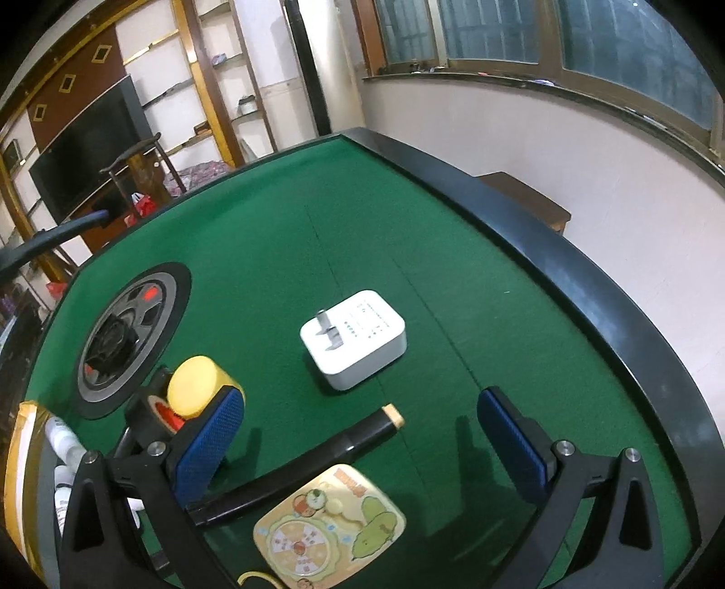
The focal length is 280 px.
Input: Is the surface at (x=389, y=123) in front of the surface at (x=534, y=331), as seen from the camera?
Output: No.
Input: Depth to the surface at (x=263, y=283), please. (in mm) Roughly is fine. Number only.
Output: 255
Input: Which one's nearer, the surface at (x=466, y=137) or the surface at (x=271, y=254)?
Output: surface at (x=271, y=254)
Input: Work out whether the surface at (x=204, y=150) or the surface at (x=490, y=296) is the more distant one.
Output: surface at (x=204, y=150)
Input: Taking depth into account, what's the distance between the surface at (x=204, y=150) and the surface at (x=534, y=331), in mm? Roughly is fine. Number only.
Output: 2364
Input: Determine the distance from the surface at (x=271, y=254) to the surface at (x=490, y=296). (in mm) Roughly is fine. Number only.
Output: 220
